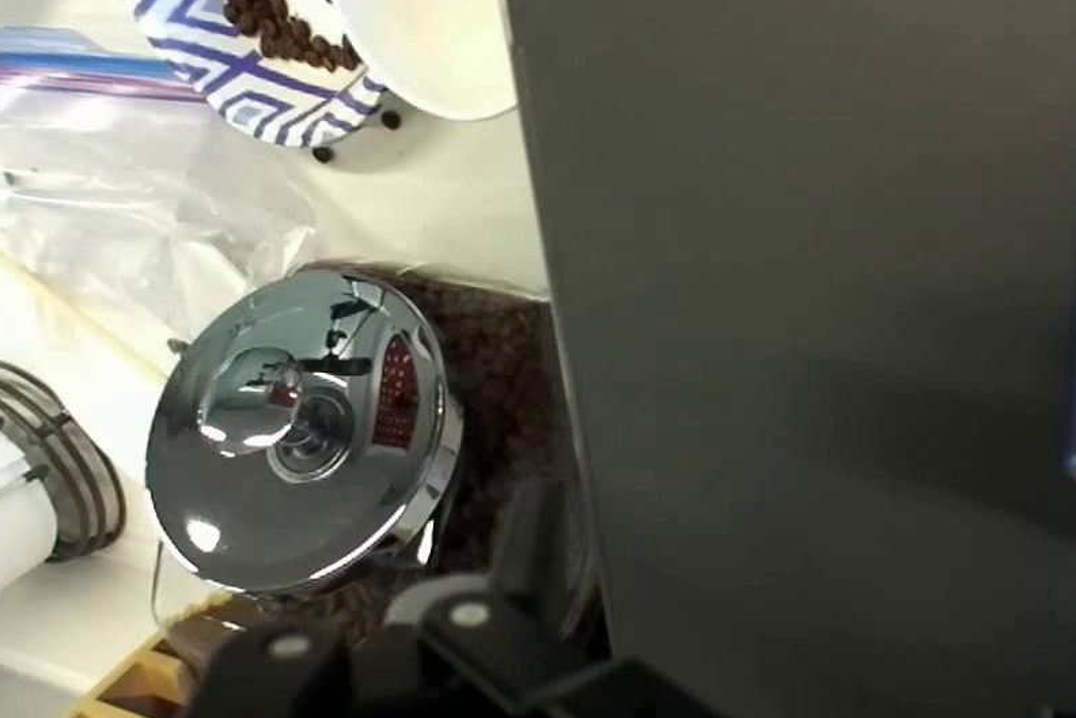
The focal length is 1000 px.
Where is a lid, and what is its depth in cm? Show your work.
Location: (305, 409)
Edge pixels: (153, 506), (441, 361)
Apparent size = sqrt((441 - 153)^2 + (506 - 361)^2) = 322 px
Actual size: about 12.2 cm
Depth = focal length * actual size / apparent size = 1000 * 12.2 / 322 = 37.9 cm
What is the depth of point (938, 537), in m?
0.175
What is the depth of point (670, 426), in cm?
19.7
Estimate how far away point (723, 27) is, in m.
0.152
